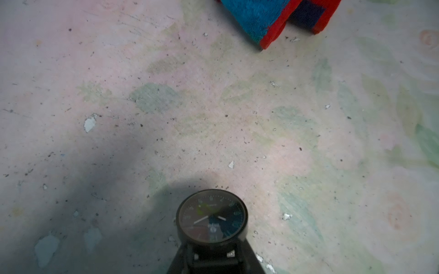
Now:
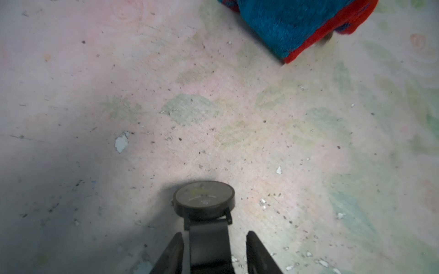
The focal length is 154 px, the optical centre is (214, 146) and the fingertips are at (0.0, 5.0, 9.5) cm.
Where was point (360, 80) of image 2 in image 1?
[343, 80]
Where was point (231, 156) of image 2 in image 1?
[186, 146]
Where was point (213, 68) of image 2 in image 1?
[184, 59]
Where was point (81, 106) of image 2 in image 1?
[60, 88]
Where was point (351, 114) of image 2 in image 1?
[324, 116]
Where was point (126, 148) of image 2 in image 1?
[93, 129]
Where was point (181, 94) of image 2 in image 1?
[149, 83]
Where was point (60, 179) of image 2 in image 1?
[36, 149]
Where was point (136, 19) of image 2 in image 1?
[119, 8]
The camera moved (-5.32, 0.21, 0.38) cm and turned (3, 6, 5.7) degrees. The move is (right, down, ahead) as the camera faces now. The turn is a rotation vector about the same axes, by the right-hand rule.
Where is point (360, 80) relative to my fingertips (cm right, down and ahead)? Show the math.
Same point in image 1: (343, 80)
Lens distortion: small
With the camera's turn undone = (343, 80) rotated by (-3, -6, -5.7) degrees = (309, 83)
Shift in x = 309 - 360 = -51 px
Pixels from centre = 309 - 214 = 95 px
Depth = (focal length · move right - pixels from centre · move ahead) / shift = (154 · (-5.32) - 95 · 0.38) / (-51) = (-819.28 - 36.1) / (-51) = -855.38 / (-51) = 16.8 cm
Right of the camera ≈ 16.0 cm
Down from the camera ≈ -6.8 cm
Offset = (right, down, depth) - fingertips = (16.0, -6.8, 16.8) - (0.0, 5.0, 9.5) = (16.0, -11.8, 7.3) cm
Between the fingers? no
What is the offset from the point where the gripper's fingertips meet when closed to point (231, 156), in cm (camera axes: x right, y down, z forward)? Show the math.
Same point in image 1: (186, 146)
Lens distortion: small
With the camera's turn undone = (186, 146) rotated by (-3, -6, -5.7) degrees = (169, 158)
Shift in x = 169 - 231 = -62 px
Pixels from centre = 169 - 214 = -45 px
Depth = (focal length · move right - pixels from centre · move ahead) / shift = (154 · (-5.32) - (-45) · 0.38) / (-62) = (-819.28 - (-17.1)) / (-62) = -802.18 / (-62) = 12.9 cm
Right of the camera = (x - centre x) · depth / focal length = (231 - 214) · 12.9 / 154 = 1.4 cm
Down from the camera = (y - centre y) · depth / focal length = (156 - 146) · 12.9 / 154 = 0.8 cm
Offset = (right, down, depth) - fingertips = (1.4, 0.8, 12.9) - (0.0, 5.0, 9.5) = (1.4, -4.2, 3.4) cm
Between the fingers? no
